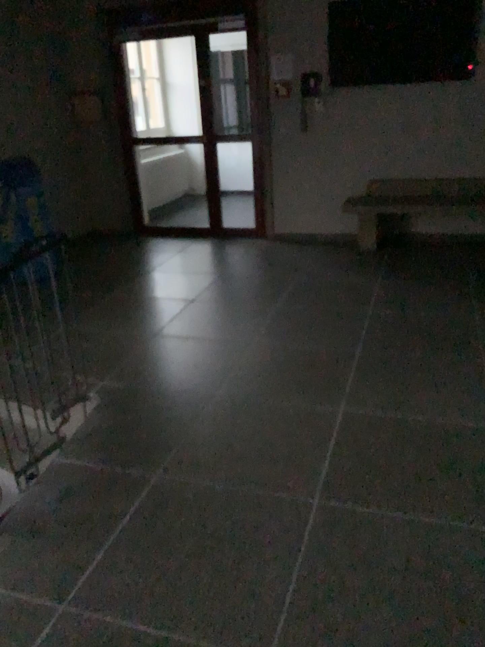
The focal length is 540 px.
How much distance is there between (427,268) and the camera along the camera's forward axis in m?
4.55

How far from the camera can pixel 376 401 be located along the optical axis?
2.73 meters

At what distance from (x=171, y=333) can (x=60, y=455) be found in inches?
52.2

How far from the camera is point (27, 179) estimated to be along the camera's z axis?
4777 millimetres

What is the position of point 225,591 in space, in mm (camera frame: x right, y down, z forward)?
(-53, 879, 1742)

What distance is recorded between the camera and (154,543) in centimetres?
196

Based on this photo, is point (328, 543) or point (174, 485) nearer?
point (328, 543)

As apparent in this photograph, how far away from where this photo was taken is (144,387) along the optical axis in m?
3.03

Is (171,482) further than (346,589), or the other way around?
(171,482)

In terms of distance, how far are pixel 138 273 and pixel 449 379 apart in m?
2.99

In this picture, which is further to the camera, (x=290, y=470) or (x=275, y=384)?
(x=275, y=384)

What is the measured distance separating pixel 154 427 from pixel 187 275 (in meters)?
2.30

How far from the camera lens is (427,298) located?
4.00m

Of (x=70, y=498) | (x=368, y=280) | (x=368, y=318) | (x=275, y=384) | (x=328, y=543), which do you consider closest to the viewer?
(x=328, y=543)

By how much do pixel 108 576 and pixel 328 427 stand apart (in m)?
1.18

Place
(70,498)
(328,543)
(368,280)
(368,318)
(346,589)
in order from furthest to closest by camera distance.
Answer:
(368,280)
(368,318)
(70,498)
(328,543)
(346,589)

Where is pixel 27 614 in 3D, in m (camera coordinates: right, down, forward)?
(-0.67, 0.93, 1.71)

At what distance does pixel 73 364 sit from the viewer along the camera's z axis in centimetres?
334

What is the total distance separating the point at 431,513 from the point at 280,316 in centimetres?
202

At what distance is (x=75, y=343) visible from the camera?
11.9 ft

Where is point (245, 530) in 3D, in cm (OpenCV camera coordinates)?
(1, 78, 198)

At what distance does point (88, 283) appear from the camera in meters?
4.82

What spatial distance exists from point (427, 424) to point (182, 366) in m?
1.42
